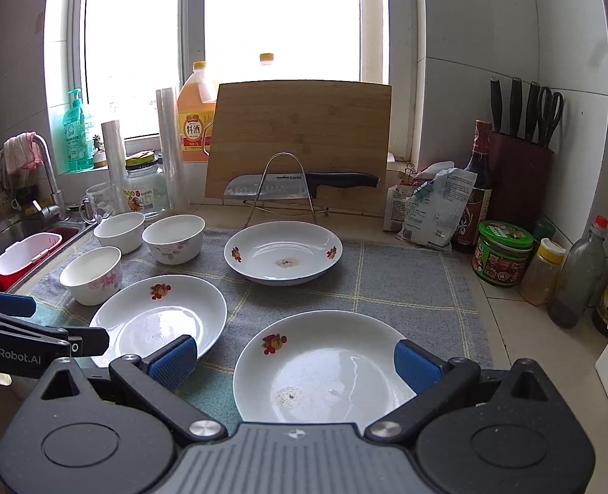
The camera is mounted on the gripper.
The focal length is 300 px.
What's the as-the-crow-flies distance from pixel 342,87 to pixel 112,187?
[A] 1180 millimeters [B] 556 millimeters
B
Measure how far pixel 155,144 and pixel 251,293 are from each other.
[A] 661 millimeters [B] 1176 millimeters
A
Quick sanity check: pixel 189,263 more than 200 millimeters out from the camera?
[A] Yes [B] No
A
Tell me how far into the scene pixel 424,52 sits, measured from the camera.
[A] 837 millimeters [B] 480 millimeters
B
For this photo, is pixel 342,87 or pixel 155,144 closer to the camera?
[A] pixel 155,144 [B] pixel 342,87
B
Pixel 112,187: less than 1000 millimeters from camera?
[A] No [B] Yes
B
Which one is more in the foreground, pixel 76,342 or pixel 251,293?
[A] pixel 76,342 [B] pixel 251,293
A
